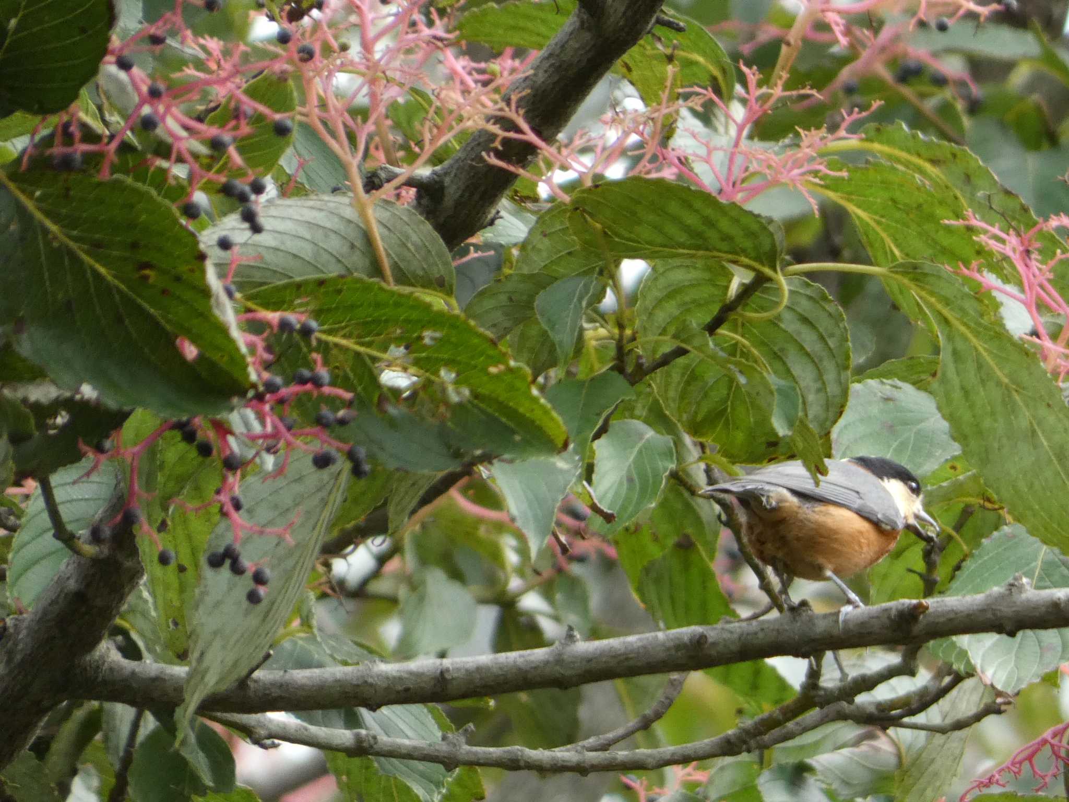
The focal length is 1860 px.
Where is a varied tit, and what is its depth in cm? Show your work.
Location: (828, 517)
Endpoints: (703, 495), (926, 512)
Apparent size = √((926 - 703)² + (512 - 495)²) = 224 px
Actual size ≈ 12.6 cm
Distance from the camera = focal length · actual size / apparent size = 1860 · 12.6 / 224 = 104.6 cm
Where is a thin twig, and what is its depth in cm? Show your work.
Location: (636, 723)
Endpoints: (558, 751), (685, 681)
Apparent size = √((685 - 558)² + (751 - 681)²) = 145 px
Actual size ≈ 6.6 cm
Distance from the camera = focal length · actual size / apparent size = 1860 · 6.6 / 145 = 84.7 cm
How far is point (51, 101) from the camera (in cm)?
61.7
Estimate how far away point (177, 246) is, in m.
0.620
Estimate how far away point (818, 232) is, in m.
1.364
